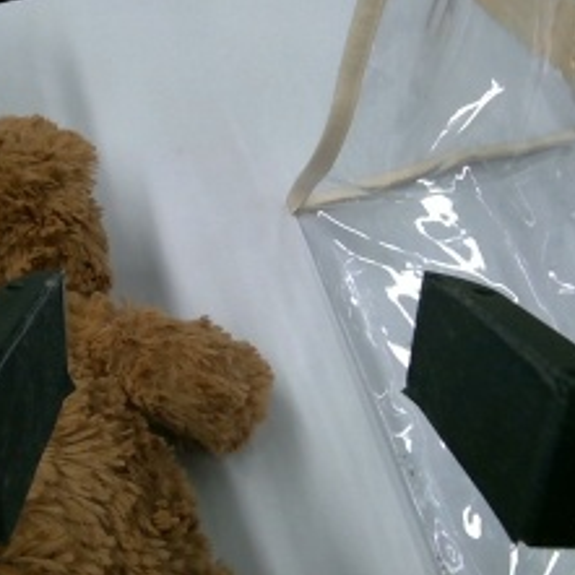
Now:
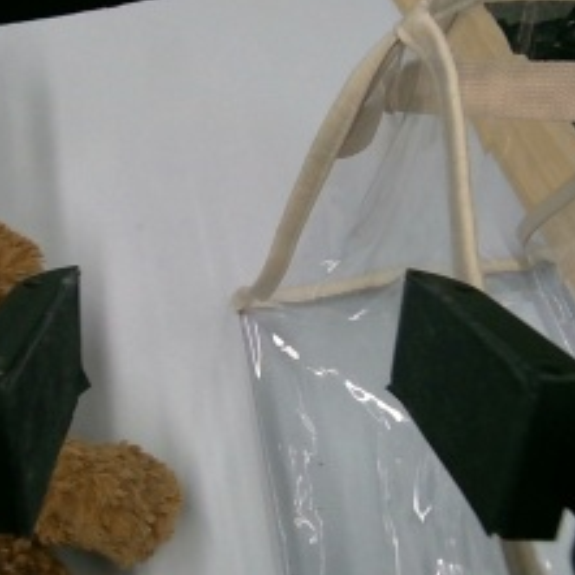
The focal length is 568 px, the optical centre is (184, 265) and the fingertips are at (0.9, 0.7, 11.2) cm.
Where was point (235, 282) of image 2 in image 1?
[285, 187]
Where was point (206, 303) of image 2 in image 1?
[259, 208]
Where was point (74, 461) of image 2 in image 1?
[158, 322]
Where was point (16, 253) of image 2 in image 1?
[69, 140]
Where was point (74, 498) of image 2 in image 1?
[164, 356]
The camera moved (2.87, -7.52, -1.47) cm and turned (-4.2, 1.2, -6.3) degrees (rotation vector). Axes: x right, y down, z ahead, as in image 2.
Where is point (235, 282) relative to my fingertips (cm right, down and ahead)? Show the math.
Same point in image 1: (285, 187)
Lens distortion: small
Without the rotation = (285, 187) rotated by (4.2, -1.2, 6.3) degrees = (284, 156)
Shift in y = 156 − 282 = -126 px
Pixels from centre = 156 − 265 = -109 px
Depth = (focal length × move down − pixels from centre × move ahead) ÷ shift = (568 × (-7.52) − (-109) × (-1.47)) ÷ (-126) = (-4271.36 − 160.23) ÷ (-126) = -4431.59 ÷ (-126) = 35.2 cm
Right of the camera = (x − centre x) × depth ÷ focal length = (235 − 184) × 35.2 ÷ 568 = 3.2 cm
Down from the camera = (y − centre y) × depth ÷ focal length = (282 − 265) × 35.2 ÷ 568 = 1.1 cm
Offset = (right, down, depth) − fingertips = (3.2, 1.1, 35.2) − (0.9, 0.7, 11.2) = (2.3, 0.4, 24.0) cm
Would closing now pinch that exact spot? no
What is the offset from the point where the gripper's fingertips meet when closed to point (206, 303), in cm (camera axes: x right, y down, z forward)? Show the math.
Same point in image 1: (259, 208)
Lens distortion: small
Without the rotation = (259, 208) rotated by (4.2, -1.2, 6.3) degrees = (256, 174)
Shift in y = 174 − 303 = -129 px
Pixels from centre = 174 − 265 = -91 px
Depth = (focal length × move down − pixels from centre × move ahead) ÷ shift = (568 × (-7.52) − (-91) × (-1.47)) ÷ (-129) = (-4271.36 − 133.77) ÷ (-129) = -4405.13 ÷ (-129) = 34.1 cm
Right of the camera = (x − centre x) × depth ÷ focal length = (206 − 184) × 34.1 ÷ 568 = 1.3 cm
Down from the camera = (y − centre y) × depth ÷ focal length = (303 − 265) × 34.1 ÷ 568 = 2.3 cm
Offset = (right, down, depth) − fingertips = (1.3, 2.3, 34.1) − (0.9, 0.7, 11.2) = (0.4, 1.6, 22.9) cm
Would closing now pinch that exact spot? no
